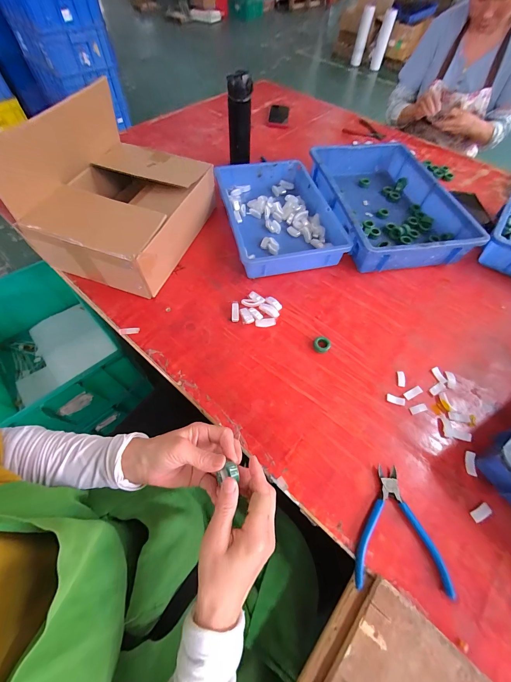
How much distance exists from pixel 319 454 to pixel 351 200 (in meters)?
0.682

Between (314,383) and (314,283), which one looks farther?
(314,283)

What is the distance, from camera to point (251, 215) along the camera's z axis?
0.695m

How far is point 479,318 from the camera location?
0.569 m

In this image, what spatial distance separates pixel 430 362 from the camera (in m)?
0.494

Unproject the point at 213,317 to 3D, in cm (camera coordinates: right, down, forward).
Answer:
(-8.3, -4.7, 52.5)

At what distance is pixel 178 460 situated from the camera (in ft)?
1.006

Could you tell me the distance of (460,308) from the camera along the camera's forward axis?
57.6 cm

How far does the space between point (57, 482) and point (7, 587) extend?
0.117 metres

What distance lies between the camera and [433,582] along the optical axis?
0.333 meters

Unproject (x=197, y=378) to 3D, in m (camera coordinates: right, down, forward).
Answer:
(-0.102, 0.065, 0.460)

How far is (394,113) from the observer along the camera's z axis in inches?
44.63

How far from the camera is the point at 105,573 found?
28.2 centimetres

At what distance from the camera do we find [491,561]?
0.347 meters

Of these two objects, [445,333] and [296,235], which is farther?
[296,235]

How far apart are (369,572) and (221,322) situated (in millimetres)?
437

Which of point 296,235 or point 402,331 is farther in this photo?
point 296,235

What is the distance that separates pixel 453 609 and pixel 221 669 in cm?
29.1

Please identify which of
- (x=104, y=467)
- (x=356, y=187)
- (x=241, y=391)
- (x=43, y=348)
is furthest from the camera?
(x=43, y=348)

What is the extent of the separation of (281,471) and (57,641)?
27.2 cm

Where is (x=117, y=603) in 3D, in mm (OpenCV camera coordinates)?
(-147, 280, 281)

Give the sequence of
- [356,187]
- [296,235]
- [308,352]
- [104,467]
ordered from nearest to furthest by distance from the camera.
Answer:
1. [104,467]
2. [308,352]
3. [296,235]
4. [356,187]

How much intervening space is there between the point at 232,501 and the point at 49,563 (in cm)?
18.0
